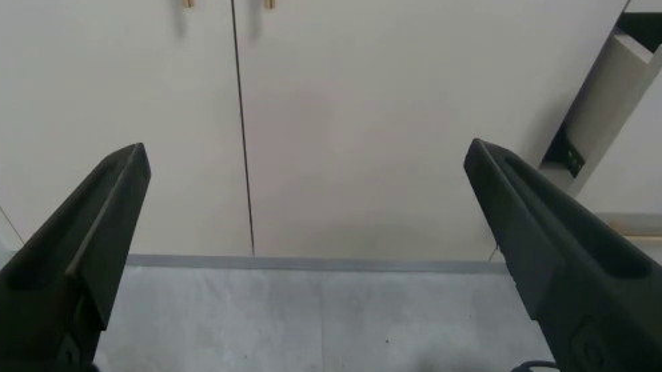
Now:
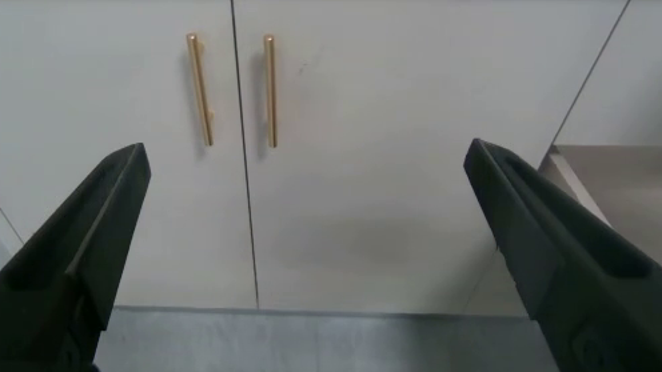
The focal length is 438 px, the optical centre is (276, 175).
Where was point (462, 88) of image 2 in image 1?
out of view
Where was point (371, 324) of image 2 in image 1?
[382, 278]
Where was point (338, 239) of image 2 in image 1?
[348, 159]
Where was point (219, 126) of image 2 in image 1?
out of view
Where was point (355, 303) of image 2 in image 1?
[366, 248]
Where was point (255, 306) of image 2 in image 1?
[250, 253]
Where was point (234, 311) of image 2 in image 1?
[226, 265]
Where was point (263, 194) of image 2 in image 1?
[258, 92]
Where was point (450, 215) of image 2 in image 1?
[483, 124]
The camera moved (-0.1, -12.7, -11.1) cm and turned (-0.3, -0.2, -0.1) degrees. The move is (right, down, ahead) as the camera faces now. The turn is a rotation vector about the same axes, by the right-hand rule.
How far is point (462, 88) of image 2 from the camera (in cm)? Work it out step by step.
In image 1: out of view, so can't triangulate
Depth by eye ≈ 49.9 cm
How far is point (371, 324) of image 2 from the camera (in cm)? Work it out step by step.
In image 1: (382, 278)
Lens distortion: small
Without the rotation = (382, 278) rotated by (0.3, 0.2, 0.1) degrees = (383, 276)
Shift in y = 276 - 324 = -48 px
Pixels from centre = 276 - 175 = 101 px
Depth = (focal length * move down - pixels from centre * move ahead) / shift = (438 * (-12.7) - 101 * (-11.1)) / (-48) = (-5562.6 - (-1121.1)) / (-48) = -4441.5 / (-48) = 92.5 cm
